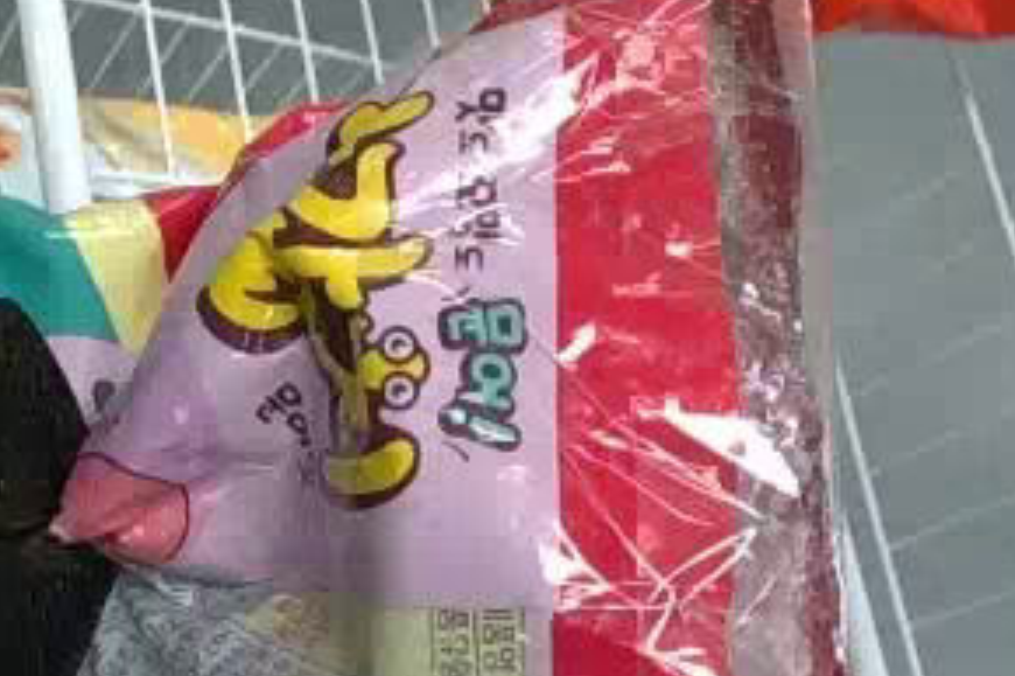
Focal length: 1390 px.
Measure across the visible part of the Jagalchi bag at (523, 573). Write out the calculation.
Physical size ≈ 8.4 cm
Edges: (113, 596), (830, 557)
Size in pixels = √((830 − 113)² + (596 − 557)²) = 718 px
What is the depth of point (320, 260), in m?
0.15
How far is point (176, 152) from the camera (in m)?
0.62
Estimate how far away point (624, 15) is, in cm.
15.7
